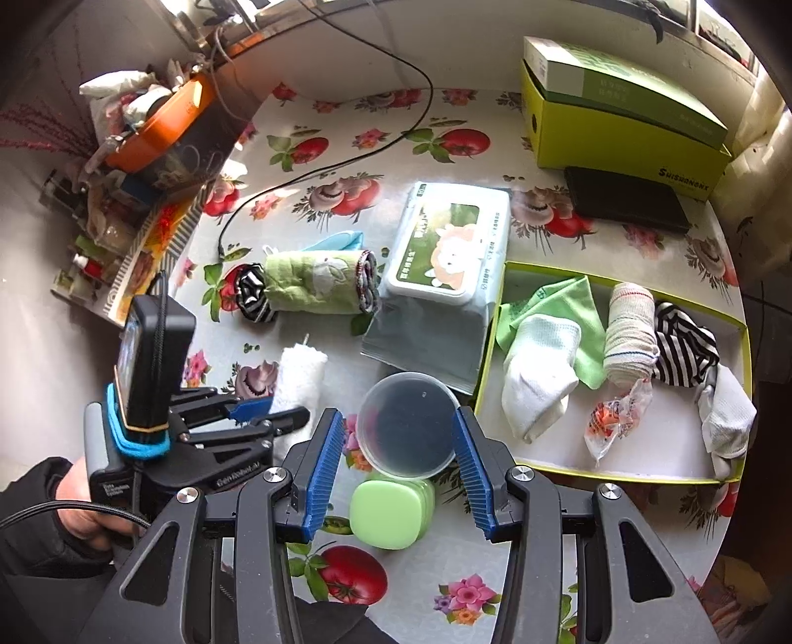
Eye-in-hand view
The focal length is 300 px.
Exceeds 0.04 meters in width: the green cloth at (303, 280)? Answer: yes
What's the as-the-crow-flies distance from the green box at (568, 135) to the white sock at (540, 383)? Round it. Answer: approximately 0.27 meters
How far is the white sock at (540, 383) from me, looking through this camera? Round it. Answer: approximately 0.17 meters
